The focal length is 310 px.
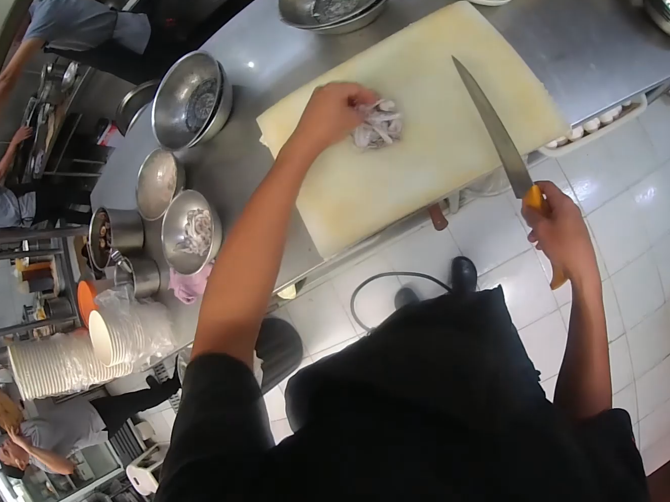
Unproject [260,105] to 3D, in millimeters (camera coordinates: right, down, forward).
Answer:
(-159, -309, 589)

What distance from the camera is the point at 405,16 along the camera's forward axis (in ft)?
1.549

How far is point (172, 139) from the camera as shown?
61.1 centimetres

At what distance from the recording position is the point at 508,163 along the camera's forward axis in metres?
0.372

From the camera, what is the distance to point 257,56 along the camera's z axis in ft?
1.894

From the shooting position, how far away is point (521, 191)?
364mm

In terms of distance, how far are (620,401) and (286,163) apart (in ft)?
5.060

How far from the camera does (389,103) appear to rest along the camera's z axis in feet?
1.441

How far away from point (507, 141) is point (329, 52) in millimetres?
385

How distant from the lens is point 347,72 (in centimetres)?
47.7

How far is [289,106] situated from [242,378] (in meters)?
0.454

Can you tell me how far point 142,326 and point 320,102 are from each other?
1.975 ft

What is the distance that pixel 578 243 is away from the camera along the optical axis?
0.862 feet

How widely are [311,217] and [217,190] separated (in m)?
0.306

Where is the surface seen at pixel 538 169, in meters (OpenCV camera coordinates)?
(0.834, -0.351, 1.045)

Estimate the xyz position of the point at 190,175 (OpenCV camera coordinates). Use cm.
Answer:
(-34.3, -18.2, 66.5)

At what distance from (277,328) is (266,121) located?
1.163 m

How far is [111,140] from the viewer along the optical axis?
1689mm
